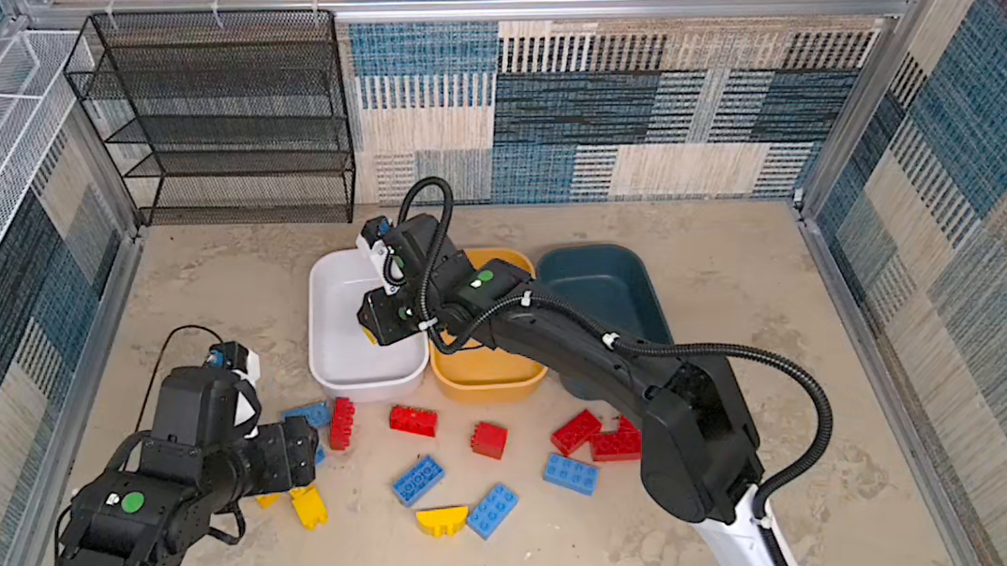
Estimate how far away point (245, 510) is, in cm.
89.8
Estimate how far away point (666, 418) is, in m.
0.55
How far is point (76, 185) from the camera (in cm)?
111.5
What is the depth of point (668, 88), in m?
1.10
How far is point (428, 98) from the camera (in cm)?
111.0
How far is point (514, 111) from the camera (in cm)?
113.2
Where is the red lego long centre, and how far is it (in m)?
(401, 418), 0.952 m
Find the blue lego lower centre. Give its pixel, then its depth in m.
(497, 505), 0.887 m
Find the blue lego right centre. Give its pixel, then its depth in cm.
(566, 472), 91.3 cm
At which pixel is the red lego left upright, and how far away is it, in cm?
(344, 409), 96.8 cm
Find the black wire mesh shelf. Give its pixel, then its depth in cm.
(206, 116), 112.2 cm
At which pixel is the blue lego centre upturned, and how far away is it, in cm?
(421, 478), 90.8 cm
